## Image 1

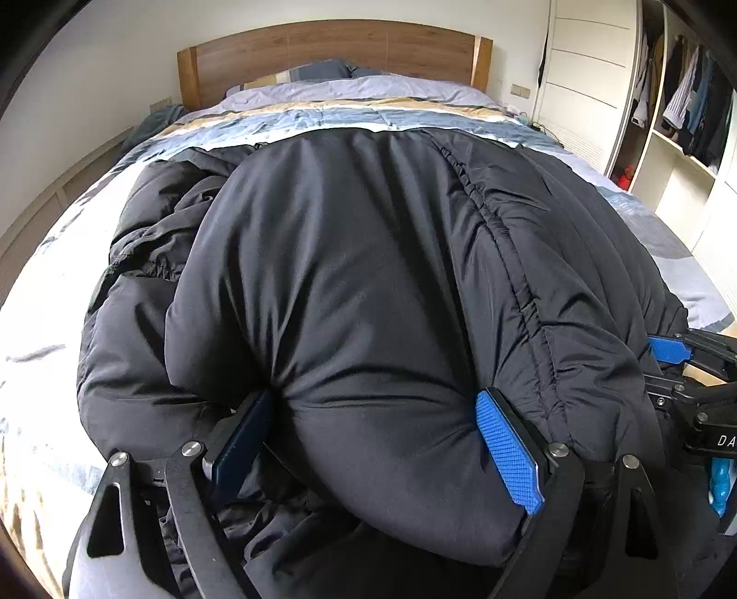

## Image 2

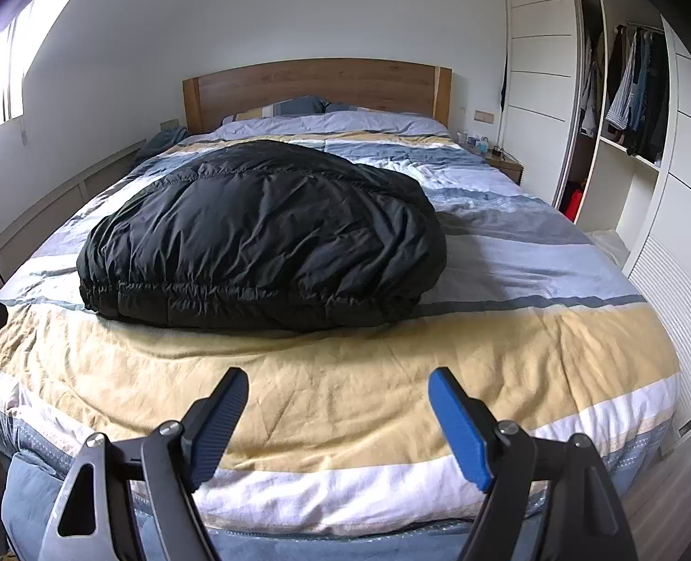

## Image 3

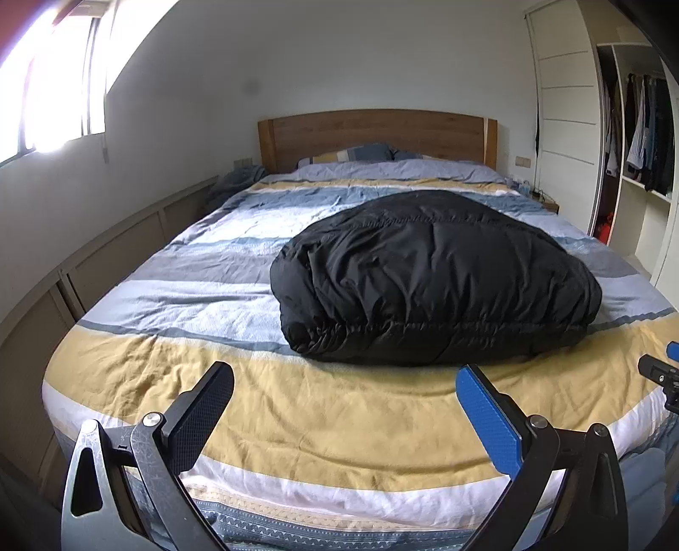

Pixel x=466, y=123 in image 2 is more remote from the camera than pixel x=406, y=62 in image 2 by 310 mm.
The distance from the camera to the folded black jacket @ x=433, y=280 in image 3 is 296 mm.
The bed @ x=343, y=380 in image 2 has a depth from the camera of 282 mm.
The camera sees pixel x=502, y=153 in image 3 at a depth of 1703 mm.
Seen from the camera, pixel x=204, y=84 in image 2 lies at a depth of 1472 mm.
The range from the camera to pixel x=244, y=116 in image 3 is 1658 mm.
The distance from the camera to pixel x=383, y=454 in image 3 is 234 mm.
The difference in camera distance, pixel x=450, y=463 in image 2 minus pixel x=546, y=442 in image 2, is 136 mm.
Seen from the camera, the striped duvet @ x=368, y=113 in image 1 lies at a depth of 756 mm.
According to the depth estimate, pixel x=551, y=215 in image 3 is 909 mm from the camera.
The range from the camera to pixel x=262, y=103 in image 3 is 1605 mm.
